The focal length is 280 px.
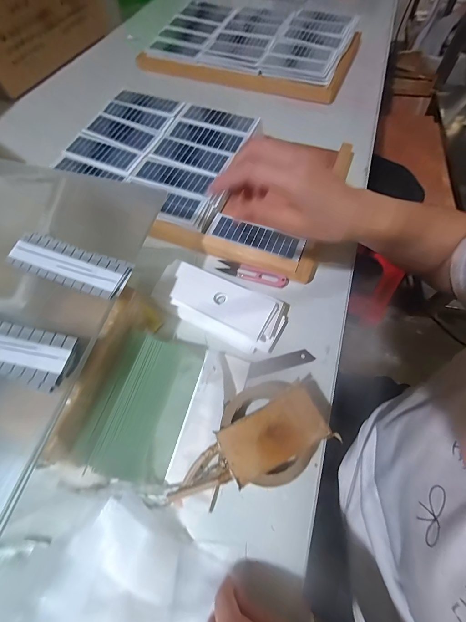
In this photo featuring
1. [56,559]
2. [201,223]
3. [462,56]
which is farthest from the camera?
[462,56]

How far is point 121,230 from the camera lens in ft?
1.393

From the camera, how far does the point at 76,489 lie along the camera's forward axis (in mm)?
280

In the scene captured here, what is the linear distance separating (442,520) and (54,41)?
1.099 m

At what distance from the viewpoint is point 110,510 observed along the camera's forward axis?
0.261 metres

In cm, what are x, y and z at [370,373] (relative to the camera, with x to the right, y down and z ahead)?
(53.9, 24.6, 111.5)

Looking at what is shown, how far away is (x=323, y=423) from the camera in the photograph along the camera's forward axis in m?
0.270

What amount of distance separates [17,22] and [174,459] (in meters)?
0.885

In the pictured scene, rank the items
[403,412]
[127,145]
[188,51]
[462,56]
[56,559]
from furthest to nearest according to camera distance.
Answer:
[462,56] → [188,51] → [127,145] → [403,412] → [56,559]

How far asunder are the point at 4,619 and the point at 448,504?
369 millimetres

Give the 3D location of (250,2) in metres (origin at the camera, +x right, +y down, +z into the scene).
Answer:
(0.061, -1.071, 0.987)

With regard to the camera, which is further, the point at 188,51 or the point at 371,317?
the point at 371,317

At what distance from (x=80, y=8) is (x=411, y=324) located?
4.729 ft

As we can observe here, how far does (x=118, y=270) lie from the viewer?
28.0 cm

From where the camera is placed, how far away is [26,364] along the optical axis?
0.763 feet

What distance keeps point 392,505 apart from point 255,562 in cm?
15.3

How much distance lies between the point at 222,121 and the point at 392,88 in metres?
1.017

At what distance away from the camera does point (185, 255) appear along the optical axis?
1.437 feet

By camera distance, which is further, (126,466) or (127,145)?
(127,145)

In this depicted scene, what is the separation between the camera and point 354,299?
1.102 meters

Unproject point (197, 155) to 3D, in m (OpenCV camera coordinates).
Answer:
(-0.060, -0.263, 0.480)

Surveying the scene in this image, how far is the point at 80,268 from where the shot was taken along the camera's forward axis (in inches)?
11.09
